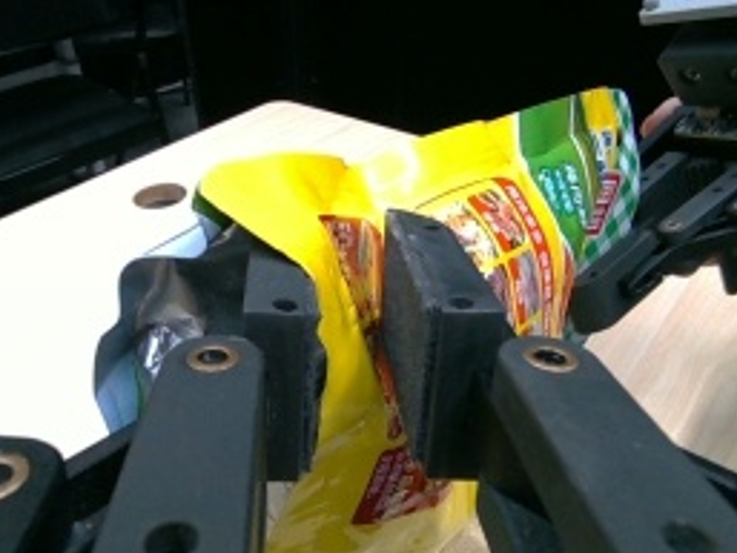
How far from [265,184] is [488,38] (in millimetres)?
1230

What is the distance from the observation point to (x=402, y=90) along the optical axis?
1427 millimetres

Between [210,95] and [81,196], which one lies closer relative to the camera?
[81,196]

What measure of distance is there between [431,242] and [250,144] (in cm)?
58.2

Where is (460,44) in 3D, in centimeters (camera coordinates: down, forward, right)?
(-47.3, 128.2, 18.3)

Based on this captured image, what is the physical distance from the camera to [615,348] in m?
0.405

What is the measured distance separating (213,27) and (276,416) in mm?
1765

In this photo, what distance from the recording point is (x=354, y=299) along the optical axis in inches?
4.36

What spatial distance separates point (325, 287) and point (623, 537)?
0.061 m

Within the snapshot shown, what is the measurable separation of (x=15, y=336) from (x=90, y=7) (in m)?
0.949

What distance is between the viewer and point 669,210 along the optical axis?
26.9cm

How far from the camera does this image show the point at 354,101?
154.3cm

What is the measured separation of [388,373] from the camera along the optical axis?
0.349 ft

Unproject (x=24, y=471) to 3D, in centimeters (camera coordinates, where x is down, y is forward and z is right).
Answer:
(1.9, 5.7, -3.3)

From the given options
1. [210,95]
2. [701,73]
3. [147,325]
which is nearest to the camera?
[147,325]

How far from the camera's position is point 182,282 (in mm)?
112

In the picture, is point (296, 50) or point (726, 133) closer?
point (726, 133)

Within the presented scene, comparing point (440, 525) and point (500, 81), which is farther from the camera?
point (500, 81)

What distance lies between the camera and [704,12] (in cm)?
24.8

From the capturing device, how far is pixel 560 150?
0.635 feet

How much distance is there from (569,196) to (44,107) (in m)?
1.367

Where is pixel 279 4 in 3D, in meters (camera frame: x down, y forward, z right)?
(-0.656, 1.472, -0.216)

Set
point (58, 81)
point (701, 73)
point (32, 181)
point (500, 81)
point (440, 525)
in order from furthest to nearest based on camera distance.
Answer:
point (58, 81) > point (500, 81) > point (32, 181) > point (701, 73) > point (440, 525)
